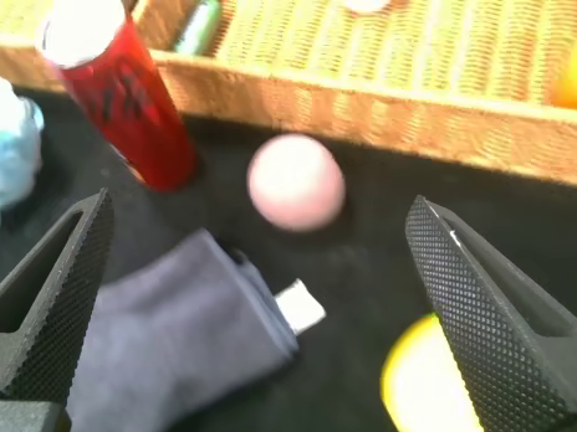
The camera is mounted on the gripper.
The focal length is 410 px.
how wide the egg at <297, 186> is? I need it in cm. A rough figure will do. -> 7 cm
How much distance lies between the egg at <297, 186> and the grey cloth at <189, 334>, point to point? I need it in cm. A rough figure will do. -> 12 cm
